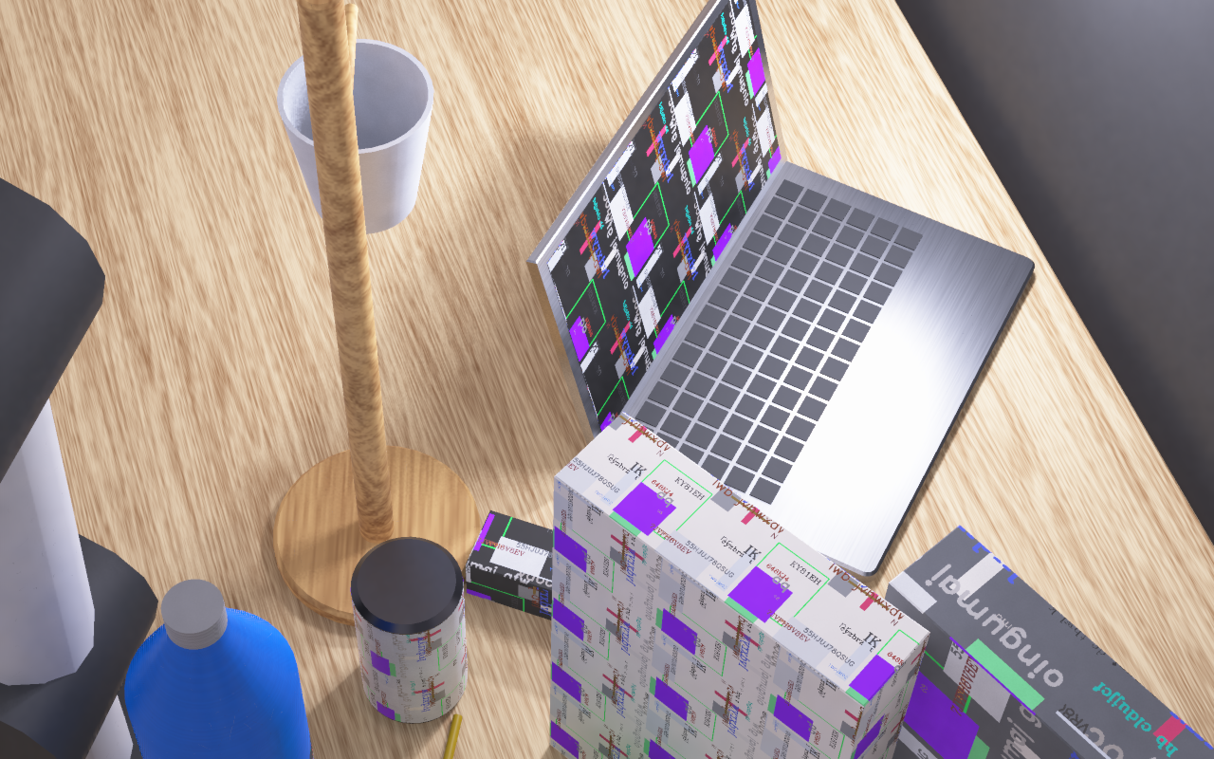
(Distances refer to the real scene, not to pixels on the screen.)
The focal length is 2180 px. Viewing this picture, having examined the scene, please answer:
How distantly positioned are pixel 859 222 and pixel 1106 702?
0.598 m

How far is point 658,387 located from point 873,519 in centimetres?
17.5

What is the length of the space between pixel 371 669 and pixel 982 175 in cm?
62.6

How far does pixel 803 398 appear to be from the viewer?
1500 millimetres

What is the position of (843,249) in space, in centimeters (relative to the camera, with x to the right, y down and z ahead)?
(17.1, -9.4, 157.7)

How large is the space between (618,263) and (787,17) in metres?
0.393

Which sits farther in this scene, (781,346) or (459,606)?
(781,346)

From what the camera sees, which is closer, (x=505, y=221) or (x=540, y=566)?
(x=540, y=566)

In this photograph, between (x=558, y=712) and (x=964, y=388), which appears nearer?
(x=558, y=712)

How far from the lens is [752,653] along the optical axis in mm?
1081

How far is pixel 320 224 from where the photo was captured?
5.227 feet

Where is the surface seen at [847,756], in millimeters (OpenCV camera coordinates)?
(119, 187, 1082)

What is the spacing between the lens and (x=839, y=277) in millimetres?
1563

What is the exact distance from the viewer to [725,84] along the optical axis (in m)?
1.507

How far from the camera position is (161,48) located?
1.691 meters

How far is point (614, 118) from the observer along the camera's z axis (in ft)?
5.455

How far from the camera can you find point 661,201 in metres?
1.462
